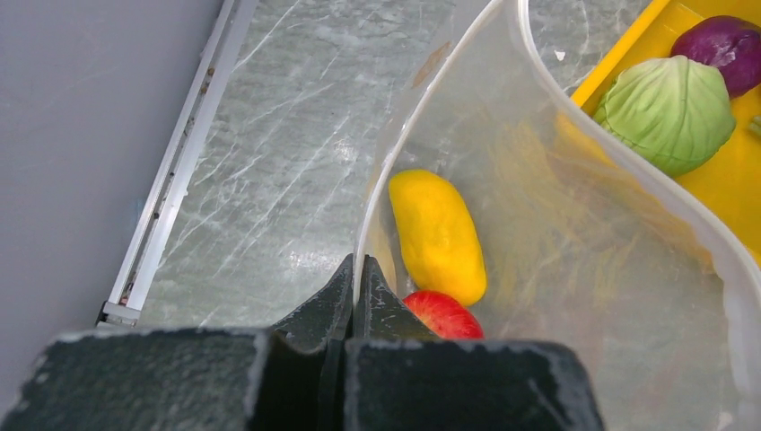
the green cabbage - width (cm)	9.1
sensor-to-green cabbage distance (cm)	28.6
